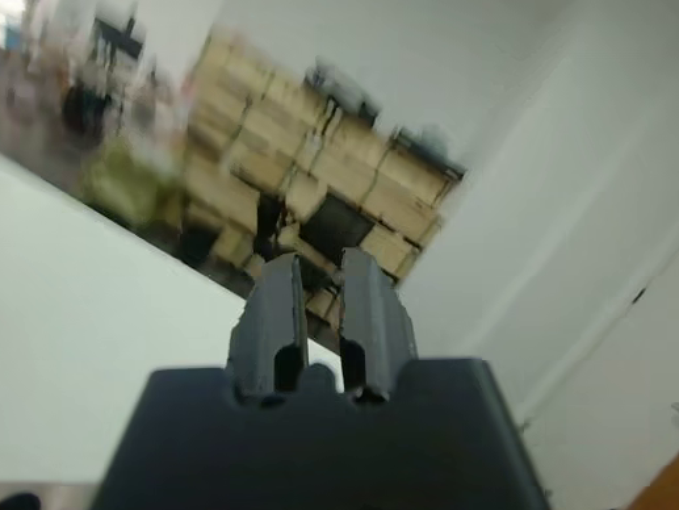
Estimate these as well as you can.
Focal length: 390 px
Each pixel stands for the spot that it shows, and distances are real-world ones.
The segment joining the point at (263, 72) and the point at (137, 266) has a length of 2471 mm.
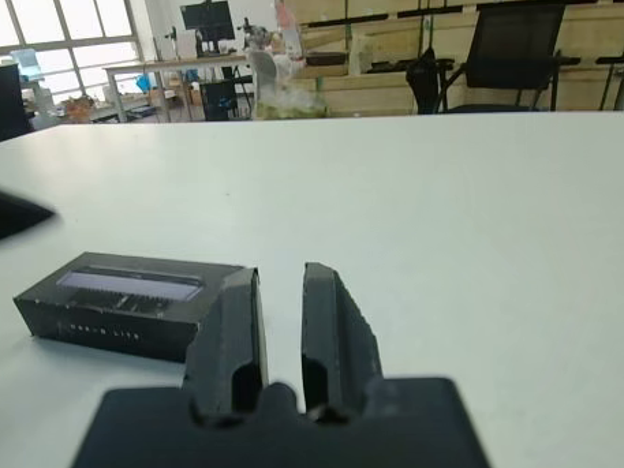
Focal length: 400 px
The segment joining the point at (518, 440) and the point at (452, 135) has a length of 469 mm.
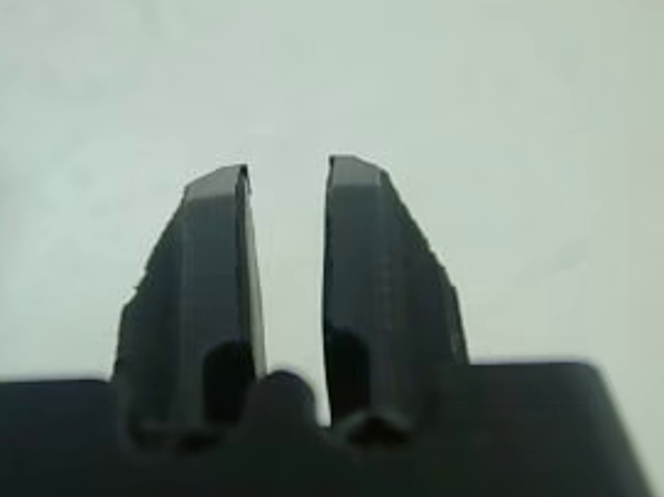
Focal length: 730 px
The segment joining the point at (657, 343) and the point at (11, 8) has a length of 391 mm.
